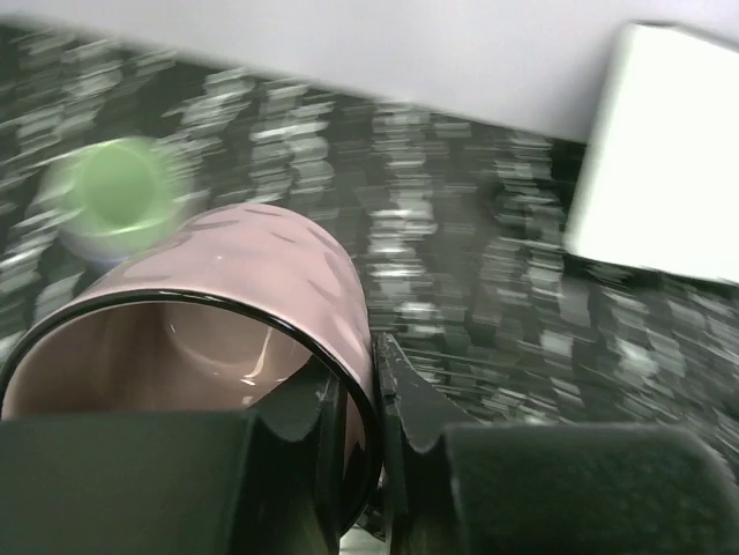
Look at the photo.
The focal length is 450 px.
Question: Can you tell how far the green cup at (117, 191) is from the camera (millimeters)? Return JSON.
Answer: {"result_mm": 339}

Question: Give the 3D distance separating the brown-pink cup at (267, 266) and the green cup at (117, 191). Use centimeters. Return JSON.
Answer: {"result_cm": 29.2}

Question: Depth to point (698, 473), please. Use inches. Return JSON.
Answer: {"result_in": 1.3}

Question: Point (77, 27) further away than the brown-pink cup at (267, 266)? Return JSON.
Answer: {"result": true}

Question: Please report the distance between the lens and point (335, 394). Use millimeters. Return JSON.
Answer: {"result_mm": 96}

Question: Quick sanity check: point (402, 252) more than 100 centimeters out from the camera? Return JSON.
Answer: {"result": false}

